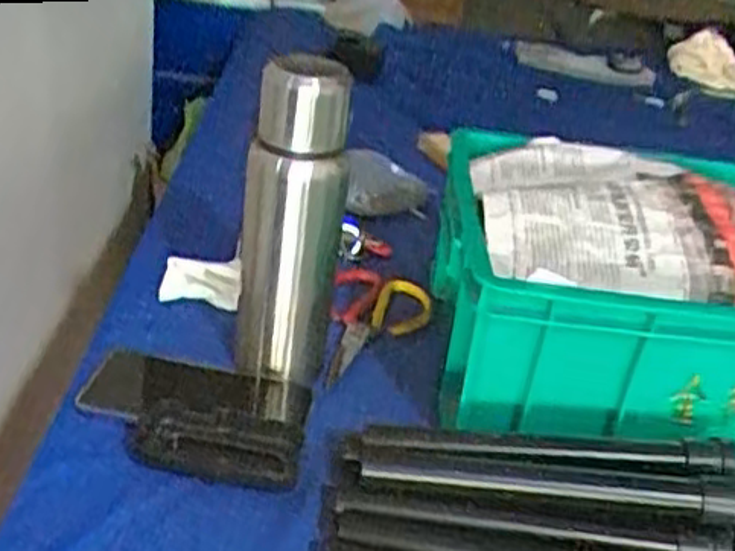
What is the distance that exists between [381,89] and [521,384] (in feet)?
2.55

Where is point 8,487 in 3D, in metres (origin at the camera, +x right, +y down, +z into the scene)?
(-0.484, 0.286, 1.205)

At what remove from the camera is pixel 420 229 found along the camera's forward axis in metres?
0.91

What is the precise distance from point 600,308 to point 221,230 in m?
0.65

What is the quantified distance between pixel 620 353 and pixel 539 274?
0.09 m

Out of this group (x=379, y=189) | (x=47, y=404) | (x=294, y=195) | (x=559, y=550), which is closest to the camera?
(x=559, y=550)

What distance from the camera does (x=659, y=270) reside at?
0.64 metres

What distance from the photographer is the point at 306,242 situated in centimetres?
63.5

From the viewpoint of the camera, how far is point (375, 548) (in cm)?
53.9

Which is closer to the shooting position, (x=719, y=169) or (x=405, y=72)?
(x=719, y=169)

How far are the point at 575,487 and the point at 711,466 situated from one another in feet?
0.30

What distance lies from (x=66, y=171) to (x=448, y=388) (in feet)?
2.80

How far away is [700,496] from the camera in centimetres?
56.8

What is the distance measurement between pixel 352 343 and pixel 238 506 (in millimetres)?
189

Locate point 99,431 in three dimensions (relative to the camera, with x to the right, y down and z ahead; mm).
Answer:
(-182, 106, 607)

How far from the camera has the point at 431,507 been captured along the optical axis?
1.845 ft

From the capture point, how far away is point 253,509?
56.3cm

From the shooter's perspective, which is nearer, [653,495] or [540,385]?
[653,495]

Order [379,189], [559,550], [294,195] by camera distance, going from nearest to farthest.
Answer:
[559,550] < [294,195] < [379,189]

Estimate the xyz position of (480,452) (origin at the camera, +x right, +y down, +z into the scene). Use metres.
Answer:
(0.073, 0.114, 0.584)

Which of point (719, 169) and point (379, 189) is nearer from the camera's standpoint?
point (719, 169)

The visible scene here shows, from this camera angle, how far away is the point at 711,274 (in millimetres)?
647

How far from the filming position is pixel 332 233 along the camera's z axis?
2.132 feet
